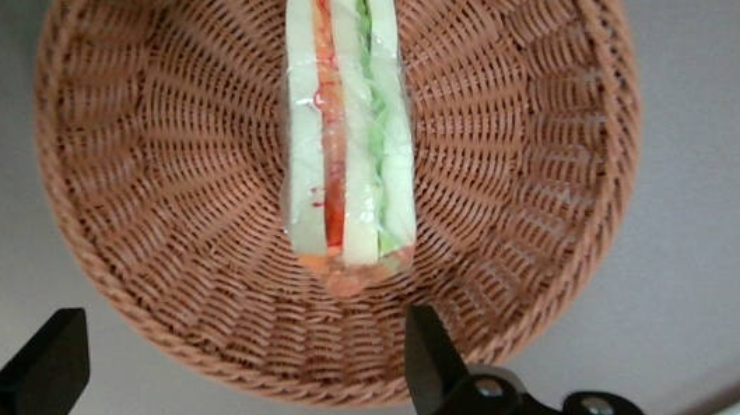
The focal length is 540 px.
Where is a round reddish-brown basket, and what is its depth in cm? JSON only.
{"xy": [158, 71], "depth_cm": 30.3}
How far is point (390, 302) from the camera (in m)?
0.326
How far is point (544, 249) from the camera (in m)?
0.281
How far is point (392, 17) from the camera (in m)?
0.249
